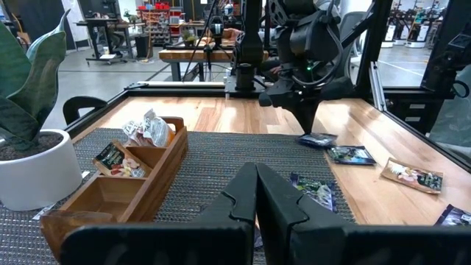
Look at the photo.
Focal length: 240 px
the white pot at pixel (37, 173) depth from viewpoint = 30 cm
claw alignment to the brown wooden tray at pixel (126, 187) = 15 cm left, then 11 cm down
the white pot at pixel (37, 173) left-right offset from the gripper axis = 26 cm left
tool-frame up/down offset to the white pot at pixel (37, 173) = 9 cm down
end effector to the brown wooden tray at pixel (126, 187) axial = 16 cm
